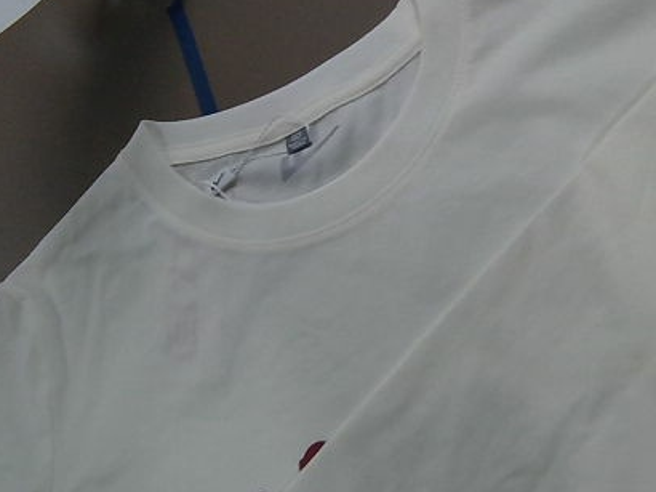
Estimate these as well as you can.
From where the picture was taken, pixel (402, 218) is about 36.4 cm away.
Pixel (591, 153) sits 33.9 cm from the camera.
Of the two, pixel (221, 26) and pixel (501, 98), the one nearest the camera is pixel (501, 98).
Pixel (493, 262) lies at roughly 34.5 cm from the camera.
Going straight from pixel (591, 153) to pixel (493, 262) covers 6.4 cm.
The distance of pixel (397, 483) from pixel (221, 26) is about 26.4 cm.
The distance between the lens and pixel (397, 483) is 34.0 cm.
